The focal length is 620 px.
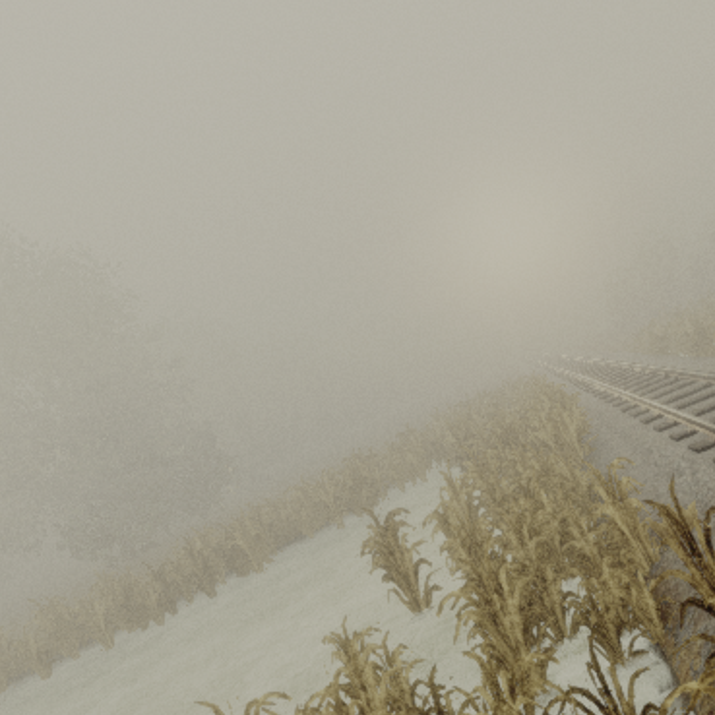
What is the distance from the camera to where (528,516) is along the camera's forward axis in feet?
29.1

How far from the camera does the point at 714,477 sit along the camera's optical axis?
768cm

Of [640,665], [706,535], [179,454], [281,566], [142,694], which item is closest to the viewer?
[706,535]

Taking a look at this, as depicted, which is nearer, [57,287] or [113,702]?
[113,702]

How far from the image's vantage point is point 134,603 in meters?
19.1

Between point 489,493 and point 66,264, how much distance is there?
3069cm

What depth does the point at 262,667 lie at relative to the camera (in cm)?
1156

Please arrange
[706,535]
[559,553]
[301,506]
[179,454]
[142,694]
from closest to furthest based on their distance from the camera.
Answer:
[706,535], [559,553], [142,694], [301,506], [179,454]

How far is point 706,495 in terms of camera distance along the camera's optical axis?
742 cm

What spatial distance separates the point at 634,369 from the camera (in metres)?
21.5

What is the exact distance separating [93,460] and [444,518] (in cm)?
2763

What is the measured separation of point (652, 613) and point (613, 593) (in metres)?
0.64

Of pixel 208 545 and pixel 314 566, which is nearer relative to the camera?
pixel 314 566

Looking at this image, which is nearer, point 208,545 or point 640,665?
point 640,665

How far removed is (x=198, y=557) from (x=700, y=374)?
1515 centimetres

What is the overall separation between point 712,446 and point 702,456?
32 cm

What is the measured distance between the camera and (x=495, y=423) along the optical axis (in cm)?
1790

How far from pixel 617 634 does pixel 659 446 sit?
218 inches

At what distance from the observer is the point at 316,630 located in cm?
1221

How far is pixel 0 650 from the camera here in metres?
21.1

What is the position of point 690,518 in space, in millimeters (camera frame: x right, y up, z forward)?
(3993, -1945, 6770)
